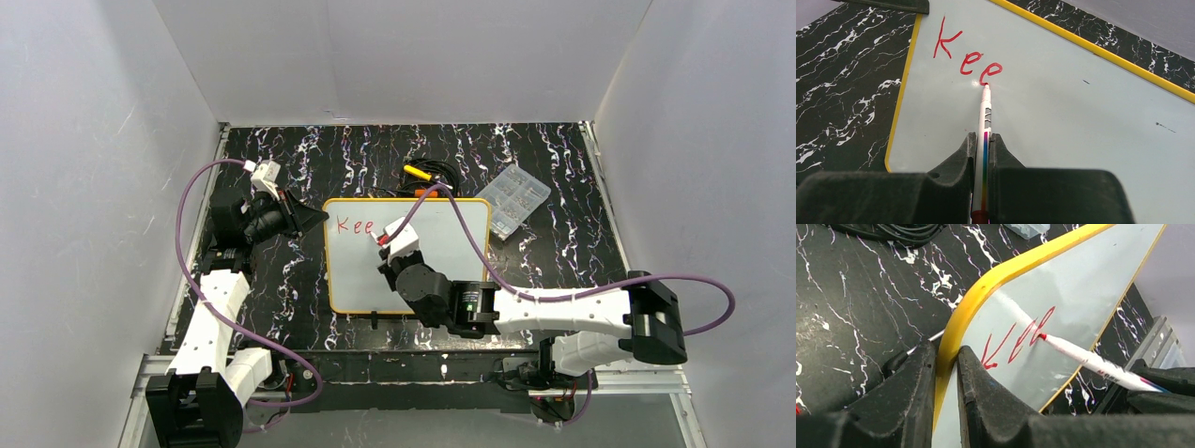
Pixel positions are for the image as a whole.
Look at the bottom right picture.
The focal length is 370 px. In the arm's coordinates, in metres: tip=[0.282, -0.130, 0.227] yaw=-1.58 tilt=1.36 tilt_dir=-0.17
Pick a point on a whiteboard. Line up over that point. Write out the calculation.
Whiteboard: at (1098, 259)
Going straight down, the gripper lands at: (945, 348)
Gap right in the image ≈ 0.114 m
Gap up in the image ≈ 0.080 m
Image right, in the arm's axes = (cos(yaw), sin(yaw)) = (cos(-1.58), sin(-1.58)) = (-0.009, -1.000)
Image up, in the arm's axes = (-sin(yaw), cos(yaw)) = (1.000, -0.009)
Move = gap right × image right + gap up × image up = 0.114 × (-0.009, -1.000) + 0.080 × (1.000, -0.009) = (0.079, -0.115) m
Goal = tip + move = (0.282, -0.130) + (0.079, -0.115) = (0.361, -0.245) m
Distance to move = √(0.079² + (-0.115)²) = 0.140 m
Lined up before the move (within 0.02 m)? 0.140 ≥ 0.02, so no
